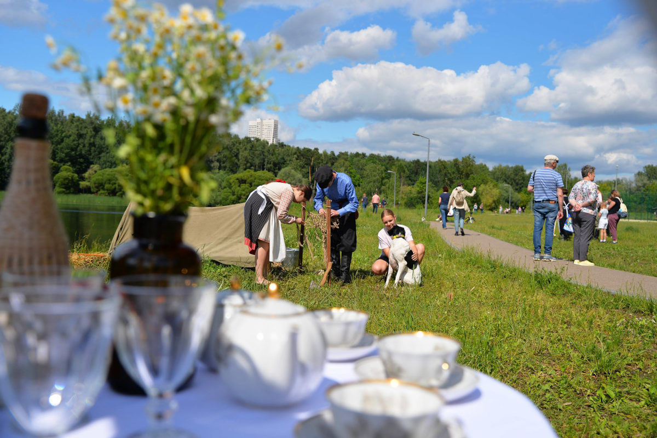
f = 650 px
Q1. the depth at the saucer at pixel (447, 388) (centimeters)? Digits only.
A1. 77.4

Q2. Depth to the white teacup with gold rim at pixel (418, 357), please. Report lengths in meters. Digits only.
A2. 0.747

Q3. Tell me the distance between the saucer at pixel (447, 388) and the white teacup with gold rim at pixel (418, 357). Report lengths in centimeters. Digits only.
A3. 6.3

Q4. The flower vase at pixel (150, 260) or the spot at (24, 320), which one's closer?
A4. spot at (24, 320)

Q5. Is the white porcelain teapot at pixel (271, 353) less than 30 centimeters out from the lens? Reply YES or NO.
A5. NO

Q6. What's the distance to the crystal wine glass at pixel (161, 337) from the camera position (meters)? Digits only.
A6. 0.627

